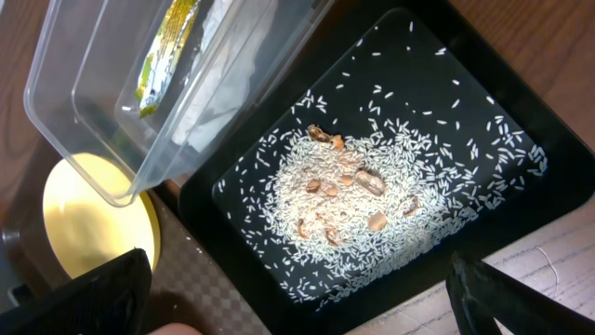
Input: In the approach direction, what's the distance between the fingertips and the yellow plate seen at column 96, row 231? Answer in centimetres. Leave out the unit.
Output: 24
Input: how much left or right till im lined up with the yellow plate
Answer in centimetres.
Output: 25 left
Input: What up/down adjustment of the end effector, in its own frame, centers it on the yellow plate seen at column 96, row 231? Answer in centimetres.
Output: 16 down
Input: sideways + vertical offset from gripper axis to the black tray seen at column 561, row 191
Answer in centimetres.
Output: 18 right and 3 down
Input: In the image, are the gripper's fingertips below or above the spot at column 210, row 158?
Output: below
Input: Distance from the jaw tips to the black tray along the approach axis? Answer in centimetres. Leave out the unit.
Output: 10
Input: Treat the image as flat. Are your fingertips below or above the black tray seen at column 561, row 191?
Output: below
